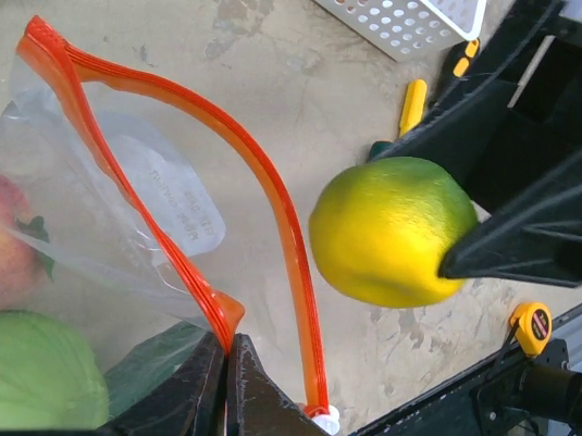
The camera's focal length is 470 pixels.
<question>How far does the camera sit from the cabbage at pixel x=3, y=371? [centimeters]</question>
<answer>It's 21.4 cm away.</answer>
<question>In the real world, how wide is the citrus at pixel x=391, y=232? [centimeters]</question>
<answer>Maybe 6.2 cm.</answer>
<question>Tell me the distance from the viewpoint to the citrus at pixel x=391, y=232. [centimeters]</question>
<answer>18.9 cm, roughly.</answer>
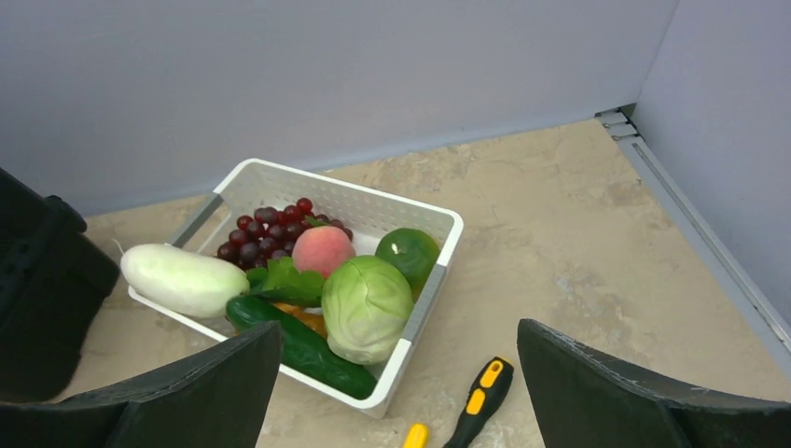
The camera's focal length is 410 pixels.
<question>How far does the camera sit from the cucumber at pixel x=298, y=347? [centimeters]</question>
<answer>It's 35.6 cm away.</answer>
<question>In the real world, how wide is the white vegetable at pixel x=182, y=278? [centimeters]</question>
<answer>Maybe 5.7 cm.</answer>
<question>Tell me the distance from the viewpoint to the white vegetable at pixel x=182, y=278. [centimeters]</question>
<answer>37.6 cm, roughly.</answer>
